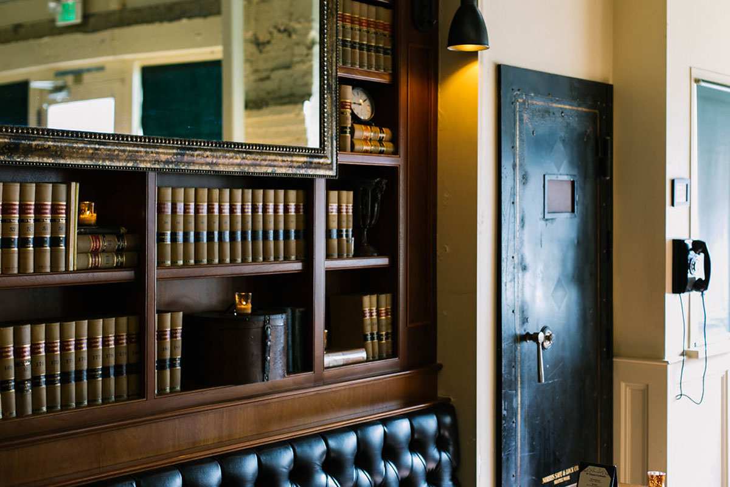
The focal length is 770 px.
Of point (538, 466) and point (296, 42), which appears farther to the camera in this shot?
point (538, 466)

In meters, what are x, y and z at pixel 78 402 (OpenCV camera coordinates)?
(-0.91, 0.51, 2.46)

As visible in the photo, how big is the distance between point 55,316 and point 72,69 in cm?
84

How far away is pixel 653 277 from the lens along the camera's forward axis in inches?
161

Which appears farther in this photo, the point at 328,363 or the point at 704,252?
the point at 704,252

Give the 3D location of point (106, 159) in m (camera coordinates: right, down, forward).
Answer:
(-0.83, -0.27, 2.46)

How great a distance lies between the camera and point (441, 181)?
11.8ft

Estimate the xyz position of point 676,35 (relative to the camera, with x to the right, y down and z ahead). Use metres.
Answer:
(1.68, -1.12, 4.16)

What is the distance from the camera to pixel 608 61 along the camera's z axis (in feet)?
14.0

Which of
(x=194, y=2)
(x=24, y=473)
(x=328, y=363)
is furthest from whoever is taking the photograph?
(x=328, y=363)

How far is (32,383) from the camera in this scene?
7.77ft

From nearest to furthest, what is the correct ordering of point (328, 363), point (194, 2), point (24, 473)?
1. point (24, 473)
2. point (194, 2)
3. point (328, 363)

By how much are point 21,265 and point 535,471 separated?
2.54 m

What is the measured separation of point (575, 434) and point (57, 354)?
2.65m

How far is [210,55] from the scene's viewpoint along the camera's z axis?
2.76 metres

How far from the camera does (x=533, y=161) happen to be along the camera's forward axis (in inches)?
147

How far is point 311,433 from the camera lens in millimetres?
2973

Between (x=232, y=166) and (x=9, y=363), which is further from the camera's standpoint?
(x=232, y=166)

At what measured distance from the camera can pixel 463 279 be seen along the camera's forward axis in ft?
11.5

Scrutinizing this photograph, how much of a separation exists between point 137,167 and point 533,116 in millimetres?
2003

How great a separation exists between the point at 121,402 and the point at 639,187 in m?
2.93

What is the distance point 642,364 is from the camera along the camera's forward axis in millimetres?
4102

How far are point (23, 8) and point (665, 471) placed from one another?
3.66 metres
